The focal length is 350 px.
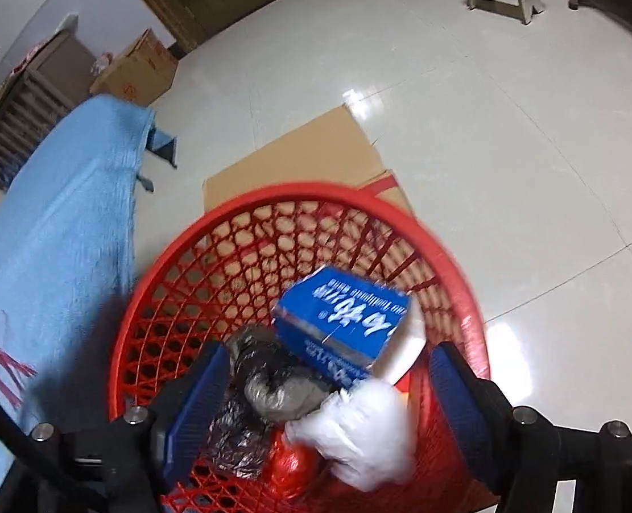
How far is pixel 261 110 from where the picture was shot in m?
1.311

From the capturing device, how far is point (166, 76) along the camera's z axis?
75.43 inches

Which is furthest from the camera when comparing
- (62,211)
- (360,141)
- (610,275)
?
(610,275)

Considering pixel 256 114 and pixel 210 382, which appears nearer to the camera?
pixel 210 382

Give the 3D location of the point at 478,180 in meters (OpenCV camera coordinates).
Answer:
(0.397, -0.186, 0.775)

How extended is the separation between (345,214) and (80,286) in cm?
19.1

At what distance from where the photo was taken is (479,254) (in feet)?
2.308

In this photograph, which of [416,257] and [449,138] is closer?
[416,257]

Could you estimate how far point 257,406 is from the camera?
0.202 meters

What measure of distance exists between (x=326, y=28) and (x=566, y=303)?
1.545m

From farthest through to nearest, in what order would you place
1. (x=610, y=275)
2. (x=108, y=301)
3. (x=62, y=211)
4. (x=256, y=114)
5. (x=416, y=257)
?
(x=256, y=114) → (x=610, y=275) → (x=62, y=211) → (x=108, y=301) → (x=416, y=257)

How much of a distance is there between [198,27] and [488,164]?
229.8cm

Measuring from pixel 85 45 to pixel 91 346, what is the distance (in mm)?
2713

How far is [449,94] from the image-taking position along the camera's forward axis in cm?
92.9

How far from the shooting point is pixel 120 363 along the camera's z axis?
0.215m

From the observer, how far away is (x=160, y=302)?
0.243 metres

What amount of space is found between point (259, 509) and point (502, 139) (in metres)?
0.929

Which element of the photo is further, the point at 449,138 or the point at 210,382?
the point at 449,138

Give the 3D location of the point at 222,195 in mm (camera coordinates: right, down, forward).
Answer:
(-120, -78, 434)

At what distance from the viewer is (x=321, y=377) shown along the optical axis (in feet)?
0.725

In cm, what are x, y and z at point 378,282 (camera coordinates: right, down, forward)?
(4.0, 1.7, 21.9)

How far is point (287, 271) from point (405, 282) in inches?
3.91

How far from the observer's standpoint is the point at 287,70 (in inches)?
54.33
